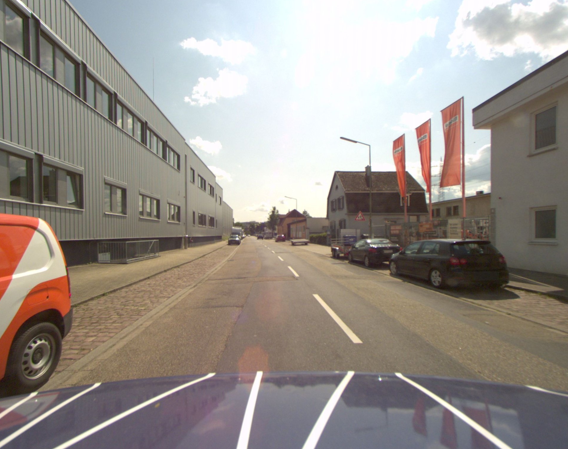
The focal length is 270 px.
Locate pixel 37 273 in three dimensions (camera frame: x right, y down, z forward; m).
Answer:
(-2.70, 0.54, 2.69)

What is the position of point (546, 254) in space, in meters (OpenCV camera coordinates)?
(7.96, 0.93, 9.02)

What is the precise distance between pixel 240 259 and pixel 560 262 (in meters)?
14.8

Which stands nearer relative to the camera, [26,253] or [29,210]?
[26,253]

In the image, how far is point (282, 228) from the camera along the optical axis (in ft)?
251

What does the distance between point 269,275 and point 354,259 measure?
272 inches

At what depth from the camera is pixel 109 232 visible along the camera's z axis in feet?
43.3

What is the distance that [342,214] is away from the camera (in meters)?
37.6

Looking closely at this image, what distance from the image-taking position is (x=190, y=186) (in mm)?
28846

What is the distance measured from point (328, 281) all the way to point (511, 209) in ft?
23.2

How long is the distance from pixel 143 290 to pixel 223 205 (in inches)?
1946

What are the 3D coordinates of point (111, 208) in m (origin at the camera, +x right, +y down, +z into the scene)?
(-9.21, -0.84, 13.63)

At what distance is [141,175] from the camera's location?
1693 cm

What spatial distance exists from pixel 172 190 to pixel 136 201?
22.1 feet

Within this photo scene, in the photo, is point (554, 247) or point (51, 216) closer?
point (554, 247)

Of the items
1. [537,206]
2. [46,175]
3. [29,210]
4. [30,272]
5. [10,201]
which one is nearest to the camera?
[30,272]

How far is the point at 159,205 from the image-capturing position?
783 inches

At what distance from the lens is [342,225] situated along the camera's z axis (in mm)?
37934

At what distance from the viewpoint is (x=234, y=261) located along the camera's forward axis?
17.3 m

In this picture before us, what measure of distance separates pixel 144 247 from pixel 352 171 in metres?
31.7

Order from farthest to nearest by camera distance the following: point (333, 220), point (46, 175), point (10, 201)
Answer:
point (333, 220), point (46, 175), point (10, 201)

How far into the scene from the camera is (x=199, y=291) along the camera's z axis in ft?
26.9

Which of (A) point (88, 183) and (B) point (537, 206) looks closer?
(B) point (537, 206)
